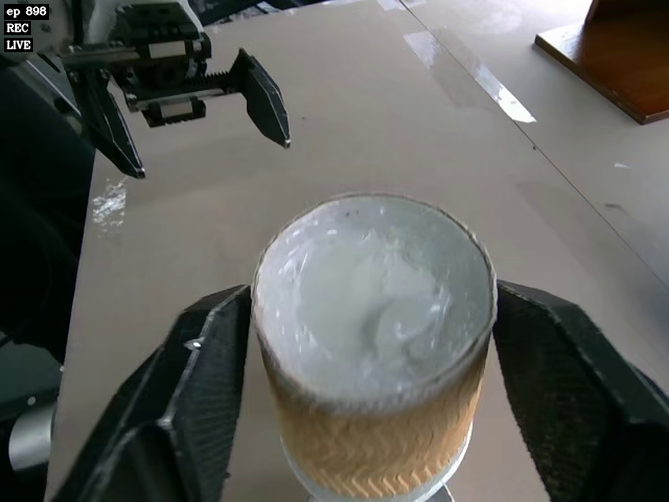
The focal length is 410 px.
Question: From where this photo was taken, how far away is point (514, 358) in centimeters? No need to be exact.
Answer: 9 centimetres

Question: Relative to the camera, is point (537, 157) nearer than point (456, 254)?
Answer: nope

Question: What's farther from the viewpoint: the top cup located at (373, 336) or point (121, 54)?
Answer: point (121, 54)

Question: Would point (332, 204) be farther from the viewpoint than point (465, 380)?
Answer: yep

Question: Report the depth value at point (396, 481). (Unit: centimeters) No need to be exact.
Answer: 9 centimetres

